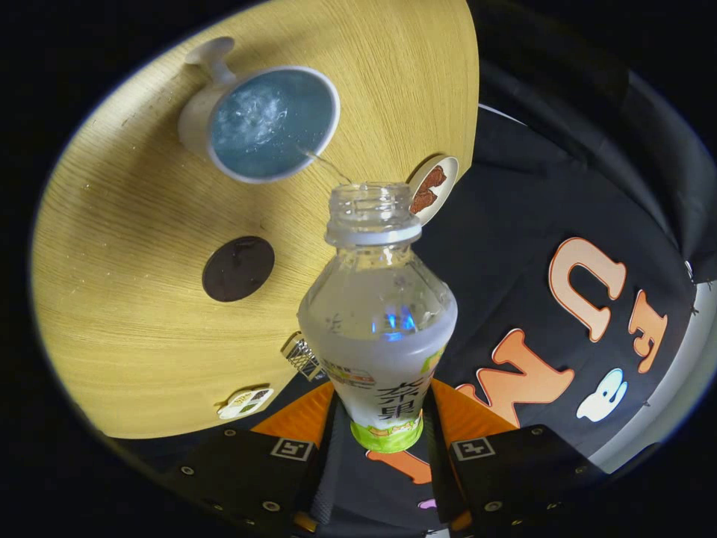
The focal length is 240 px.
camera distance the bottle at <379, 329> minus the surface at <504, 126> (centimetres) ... -64.3
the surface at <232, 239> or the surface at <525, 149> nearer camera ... surface at <232, 239>
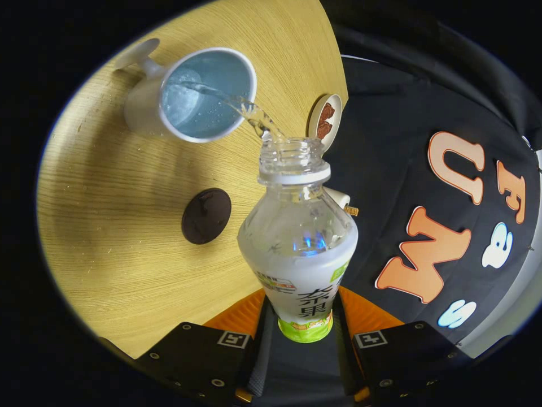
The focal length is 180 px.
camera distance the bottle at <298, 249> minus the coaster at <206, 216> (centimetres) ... -24.7
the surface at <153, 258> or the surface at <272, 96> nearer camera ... surface at <153, 258>
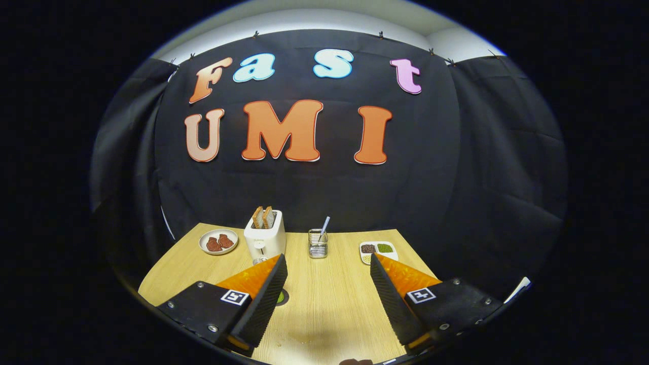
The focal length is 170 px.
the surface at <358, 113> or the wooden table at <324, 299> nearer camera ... wooden table at <324, 299>
